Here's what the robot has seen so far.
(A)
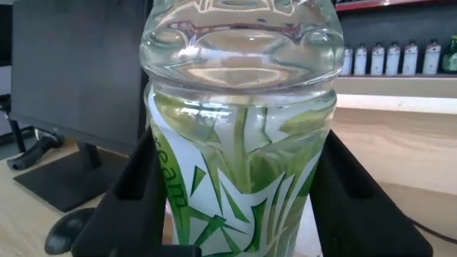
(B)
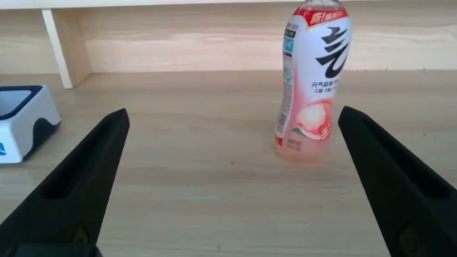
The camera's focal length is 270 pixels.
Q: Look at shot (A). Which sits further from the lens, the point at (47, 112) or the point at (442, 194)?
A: The point at (47, 112)
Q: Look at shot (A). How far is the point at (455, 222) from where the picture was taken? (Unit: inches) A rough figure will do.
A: Approx. 15 inches
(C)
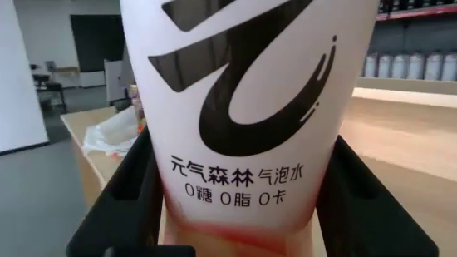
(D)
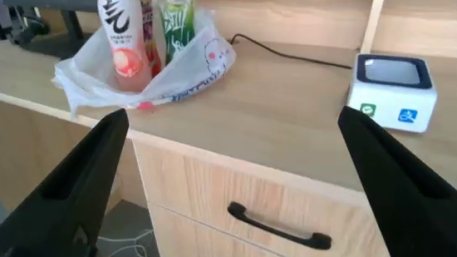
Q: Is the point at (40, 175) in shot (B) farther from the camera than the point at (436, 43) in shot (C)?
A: Nope
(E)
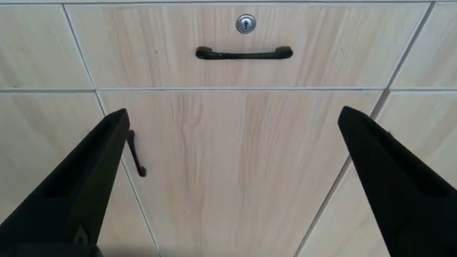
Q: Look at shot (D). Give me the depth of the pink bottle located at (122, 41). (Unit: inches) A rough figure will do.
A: Approx. 17 inches
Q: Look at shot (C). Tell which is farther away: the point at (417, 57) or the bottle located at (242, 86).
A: The point at (417, 57)
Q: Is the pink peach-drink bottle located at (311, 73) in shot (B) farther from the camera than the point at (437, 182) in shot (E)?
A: Yep
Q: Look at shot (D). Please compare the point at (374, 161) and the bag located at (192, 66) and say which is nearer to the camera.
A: The point at (374, 161)
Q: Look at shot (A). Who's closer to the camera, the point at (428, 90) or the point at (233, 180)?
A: The point at (233, 180)
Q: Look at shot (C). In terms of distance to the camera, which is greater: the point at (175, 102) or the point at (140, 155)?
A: The point at (140, 155)
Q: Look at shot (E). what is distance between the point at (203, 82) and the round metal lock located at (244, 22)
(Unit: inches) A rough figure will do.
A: Approx. 4 inches
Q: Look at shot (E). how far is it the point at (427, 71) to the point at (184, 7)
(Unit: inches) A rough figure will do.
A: Approx. 15 inches
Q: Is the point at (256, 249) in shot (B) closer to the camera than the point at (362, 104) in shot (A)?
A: Yep
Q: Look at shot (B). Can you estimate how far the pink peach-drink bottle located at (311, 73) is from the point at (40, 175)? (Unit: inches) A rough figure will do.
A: Approx. 13 inches
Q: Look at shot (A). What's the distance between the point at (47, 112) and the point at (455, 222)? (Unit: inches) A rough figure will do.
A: Approx. 28 inches
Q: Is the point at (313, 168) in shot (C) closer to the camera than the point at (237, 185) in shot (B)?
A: Yep
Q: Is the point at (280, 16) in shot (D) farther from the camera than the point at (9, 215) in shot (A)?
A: Yep
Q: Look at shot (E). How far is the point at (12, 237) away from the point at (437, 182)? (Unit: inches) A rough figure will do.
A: Approx. 4 inches
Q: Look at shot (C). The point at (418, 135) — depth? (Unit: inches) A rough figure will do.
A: Approx. 21 inches
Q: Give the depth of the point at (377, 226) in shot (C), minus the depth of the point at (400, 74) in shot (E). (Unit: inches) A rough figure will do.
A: -15 inches
